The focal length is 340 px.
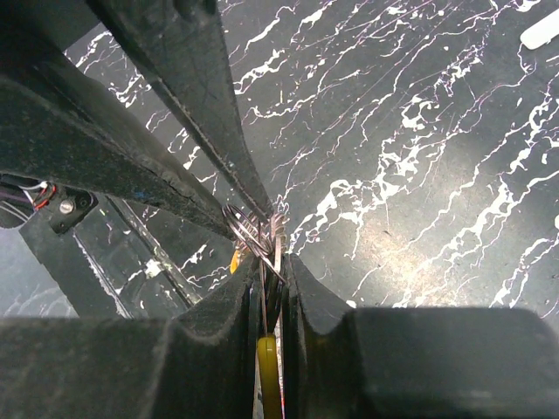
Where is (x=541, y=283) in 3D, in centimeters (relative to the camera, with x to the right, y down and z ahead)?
(25.9, 7.0, 33.5)

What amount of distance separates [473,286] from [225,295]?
1.095ft

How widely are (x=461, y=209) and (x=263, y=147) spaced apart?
0.234 meters

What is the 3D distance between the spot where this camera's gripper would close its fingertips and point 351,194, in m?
0.258

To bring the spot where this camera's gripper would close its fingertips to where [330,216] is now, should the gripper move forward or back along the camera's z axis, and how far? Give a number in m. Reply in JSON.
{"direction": "forward", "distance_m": 0.239}

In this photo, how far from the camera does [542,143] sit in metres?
0.361

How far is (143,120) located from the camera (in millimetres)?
462

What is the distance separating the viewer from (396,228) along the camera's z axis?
37.2cm

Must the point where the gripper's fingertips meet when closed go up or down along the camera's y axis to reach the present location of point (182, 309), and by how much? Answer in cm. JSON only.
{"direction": "down", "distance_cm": 9.7}

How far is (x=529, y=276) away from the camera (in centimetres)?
33.9

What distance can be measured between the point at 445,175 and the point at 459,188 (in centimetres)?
2.0

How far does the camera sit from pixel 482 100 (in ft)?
1.251

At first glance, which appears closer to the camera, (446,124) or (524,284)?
(524,284)

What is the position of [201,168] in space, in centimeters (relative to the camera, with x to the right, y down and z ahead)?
(-9.9, -5.6, 43.1)

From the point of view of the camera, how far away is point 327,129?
409mm

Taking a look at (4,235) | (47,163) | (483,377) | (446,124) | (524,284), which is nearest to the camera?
(483,377)

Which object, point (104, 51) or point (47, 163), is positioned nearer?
point (47, 163)

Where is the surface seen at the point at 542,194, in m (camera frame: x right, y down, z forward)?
(0.272, -0.019, 0.351)

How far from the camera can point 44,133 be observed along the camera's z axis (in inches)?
2.41

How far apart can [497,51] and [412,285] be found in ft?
0.937

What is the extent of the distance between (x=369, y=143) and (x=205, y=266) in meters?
0.239

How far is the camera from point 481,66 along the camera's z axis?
38.9 cm

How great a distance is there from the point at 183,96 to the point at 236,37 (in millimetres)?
443

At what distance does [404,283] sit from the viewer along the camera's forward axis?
0.360 meters

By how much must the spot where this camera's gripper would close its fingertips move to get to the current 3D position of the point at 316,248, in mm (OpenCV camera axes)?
(49, 23, 235)

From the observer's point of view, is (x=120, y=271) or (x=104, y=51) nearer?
(x=120, y=271)

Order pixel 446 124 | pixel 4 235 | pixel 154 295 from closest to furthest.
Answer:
pixel 446 124
pixel 154 295
pixel 4 235
